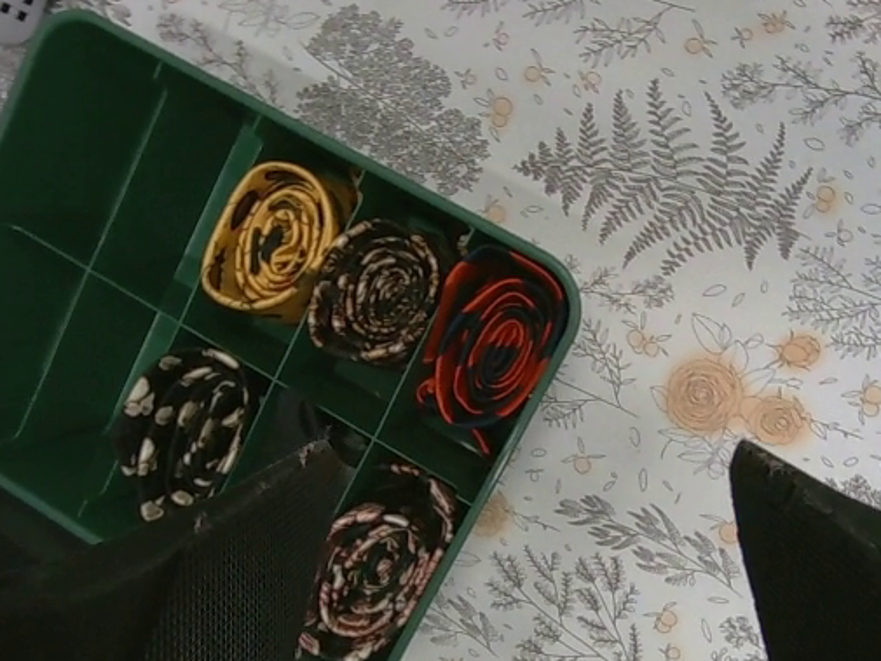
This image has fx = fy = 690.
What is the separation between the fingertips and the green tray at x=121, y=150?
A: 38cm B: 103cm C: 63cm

A

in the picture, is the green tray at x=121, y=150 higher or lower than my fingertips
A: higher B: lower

A

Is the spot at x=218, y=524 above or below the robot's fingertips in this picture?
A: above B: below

B

